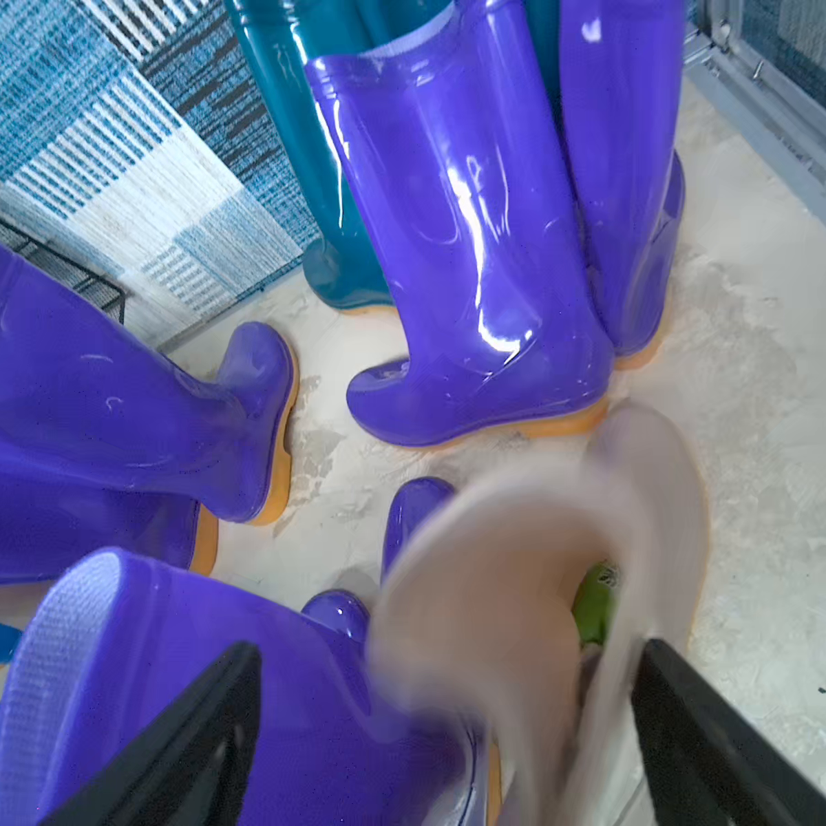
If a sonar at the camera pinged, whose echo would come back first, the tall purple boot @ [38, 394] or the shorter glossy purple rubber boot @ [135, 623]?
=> the shorter glossy purple rubber boot
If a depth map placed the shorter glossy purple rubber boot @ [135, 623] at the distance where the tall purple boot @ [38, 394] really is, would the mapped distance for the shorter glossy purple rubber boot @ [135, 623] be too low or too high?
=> too high
